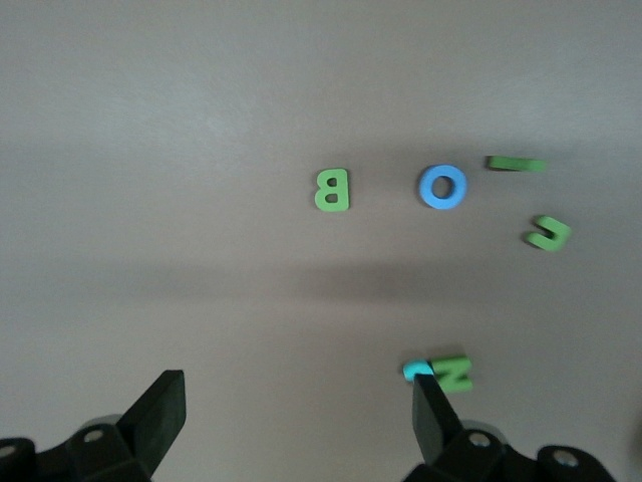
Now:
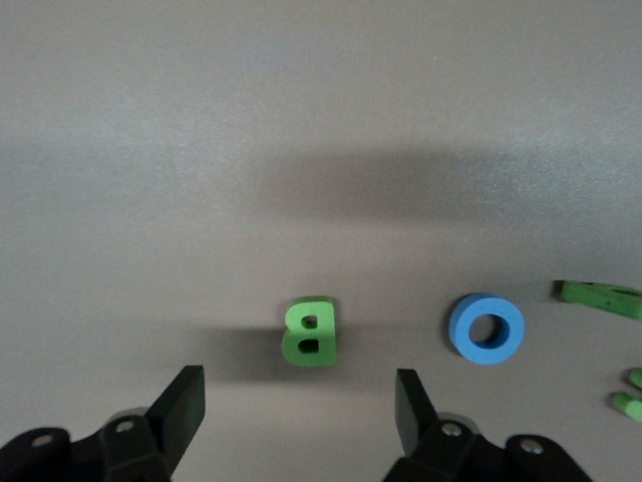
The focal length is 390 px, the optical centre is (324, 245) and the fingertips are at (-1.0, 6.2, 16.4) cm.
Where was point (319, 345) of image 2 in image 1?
[338, 197]
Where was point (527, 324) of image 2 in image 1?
[469, 185]
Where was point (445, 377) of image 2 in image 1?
[417, 220]
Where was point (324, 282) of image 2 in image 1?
[341, 158]
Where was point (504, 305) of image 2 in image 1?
[453, 170]
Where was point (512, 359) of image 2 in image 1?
[459, 206]
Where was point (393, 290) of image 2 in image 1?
[384, 163]
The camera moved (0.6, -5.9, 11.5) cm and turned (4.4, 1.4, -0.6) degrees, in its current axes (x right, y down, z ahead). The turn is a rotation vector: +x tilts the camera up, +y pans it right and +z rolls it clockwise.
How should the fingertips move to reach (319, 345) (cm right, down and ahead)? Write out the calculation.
In image 1: (338, 197)
Lens distortion: small
Without the rotation = (338, 197) rotated by (-4.4, -1.4, 0.6) degrees = (329, 227)
Parallax in y = 227 - 345 = -118 px
Pixels from centre = 227 - 245 = -18 px
Depth = (focal length * move down - pixels from centre * move ahead) / parallax = (390 * (-5.9) - (-18) * 11.5) / (-118) = (-2301 - (-207)) / (-118) = -2094 / (-118) = 17.7 cm
Right of the camera = (x - centre x) * depth / focal length = (319 - 324) * 17.7 / 390 = -0.2 cm
Down from the camera = (y - centre y) * depth / focal length = (345 - 245) * 17.7 / 390 = 4.5 cm
Offset = (right, down, depth) - fingertips = (-0.2, 4.5, 17.7) - (-1.0, 6.2, 16.4) = (0.8, -1.7, 1.3) cm
Between the fingers? maybe
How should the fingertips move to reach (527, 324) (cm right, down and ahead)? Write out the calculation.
In image 1: (469, 185)
Lens distortion: small
Without the rotation = (469, 185) rotated by (-4.4, -1.4, 0.6) degrees = (458, 217)
Parallax in y = 217 - 324 = -107 px
Pixels from centre = 217 - 245 = -28 px
Depth = (focal length * move down - pixels from centre * move ahead) / parallax = (390 * (-5.9) - (-28) * 11.5) / (-107) = (-2301 - (-322)) / (-107) = -1979 / (-107) = 18.5 cm
Right of the camera = (x - centre x) * depth / focal length = (527 - 324) * 18.5 / 390 = 9.6 cm
Down from the camera = (y - centre y) * depth / focal length = (324 - 245) * 18.5 / 390 = 3.7 cm
Offset = (right, down, depth) - fingertips = (9.6, 3.7, 18.5) - (-1.0, 6.2, 16.4) = (10.6, -2.5, 2.1) cm
Between the fingers? no
